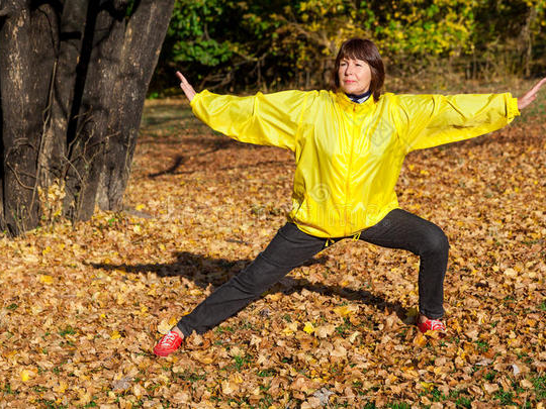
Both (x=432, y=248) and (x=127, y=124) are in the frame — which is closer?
(x=432, y=248)

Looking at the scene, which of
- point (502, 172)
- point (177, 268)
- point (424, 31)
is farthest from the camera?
point (424, 31)

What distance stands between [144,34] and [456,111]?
14.5 feet

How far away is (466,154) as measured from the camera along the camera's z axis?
10.8m

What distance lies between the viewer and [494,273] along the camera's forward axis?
227 inches

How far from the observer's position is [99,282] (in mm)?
5985

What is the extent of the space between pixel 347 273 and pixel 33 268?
3.34 metres

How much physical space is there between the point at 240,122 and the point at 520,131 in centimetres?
1000

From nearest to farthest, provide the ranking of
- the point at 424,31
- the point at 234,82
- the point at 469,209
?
the point at 469,209
the point at 424,31
the point at 234,82

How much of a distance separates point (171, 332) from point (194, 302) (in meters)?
1.01

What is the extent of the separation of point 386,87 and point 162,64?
9899 mm

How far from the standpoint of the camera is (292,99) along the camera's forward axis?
12.4 feet

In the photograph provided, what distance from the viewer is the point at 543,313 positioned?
4.85m

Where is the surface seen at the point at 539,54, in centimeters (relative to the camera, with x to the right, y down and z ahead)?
(984, -557, 2199)

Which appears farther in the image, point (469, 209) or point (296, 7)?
point (296, 7)

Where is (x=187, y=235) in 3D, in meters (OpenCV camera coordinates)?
(-1.08, 0.40, 7.51)

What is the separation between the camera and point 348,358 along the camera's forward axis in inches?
174

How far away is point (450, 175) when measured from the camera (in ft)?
31.6

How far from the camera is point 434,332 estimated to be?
4.49m

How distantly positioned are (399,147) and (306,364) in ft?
5.61

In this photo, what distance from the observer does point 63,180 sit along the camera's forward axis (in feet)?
23.7

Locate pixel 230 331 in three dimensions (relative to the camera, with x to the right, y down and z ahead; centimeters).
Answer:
(-36, 105, 492)

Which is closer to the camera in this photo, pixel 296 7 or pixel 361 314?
pixel 361 314
